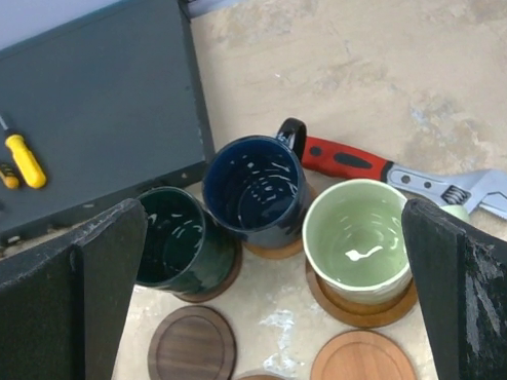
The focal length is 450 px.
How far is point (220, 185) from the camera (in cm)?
41.3
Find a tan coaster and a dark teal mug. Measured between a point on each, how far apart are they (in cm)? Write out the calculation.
Tan coaster: pixel (361, 367), depth ~ 37.9 cm
Dark teal mug: pixel (210, 245), depth ~ 38.3 cm
Offset across the image ~ 16.5 cm
Depth offset = 38.3 - 37.9 = 0.4 cm
Straight-line distance = sqrt(offset across the image**2 + depth offset**2) = sqrt(16.5**2 + 0.4**2) = 16.5 cm
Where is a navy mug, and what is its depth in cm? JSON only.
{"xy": [256, 189], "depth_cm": 45.7}
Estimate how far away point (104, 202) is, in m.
0.485
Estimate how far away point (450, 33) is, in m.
0.504
